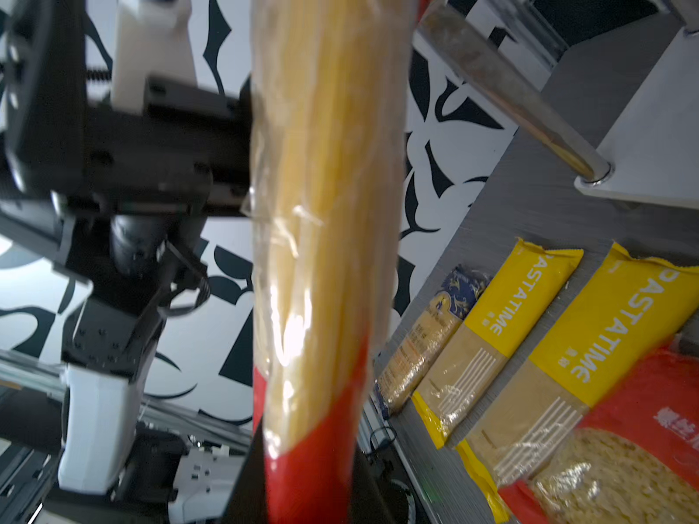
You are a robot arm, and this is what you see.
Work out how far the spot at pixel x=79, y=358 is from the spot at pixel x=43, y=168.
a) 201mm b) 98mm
a)
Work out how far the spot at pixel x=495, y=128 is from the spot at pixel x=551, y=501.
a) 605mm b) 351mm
a)
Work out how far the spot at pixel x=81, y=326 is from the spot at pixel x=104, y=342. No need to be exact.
19mm
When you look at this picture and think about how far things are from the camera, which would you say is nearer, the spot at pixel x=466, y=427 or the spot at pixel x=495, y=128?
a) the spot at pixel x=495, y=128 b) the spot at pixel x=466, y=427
b)
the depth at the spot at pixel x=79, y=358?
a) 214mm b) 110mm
a)
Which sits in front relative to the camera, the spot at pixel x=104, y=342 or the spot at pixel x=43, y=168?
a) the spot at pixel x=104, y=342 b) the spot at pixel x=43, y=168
b)
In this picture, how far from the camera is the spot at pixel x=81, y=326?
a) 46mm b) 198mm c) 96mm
b)
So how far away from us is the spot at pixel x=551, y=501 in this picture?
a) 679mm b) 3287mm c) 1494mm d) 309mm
d)
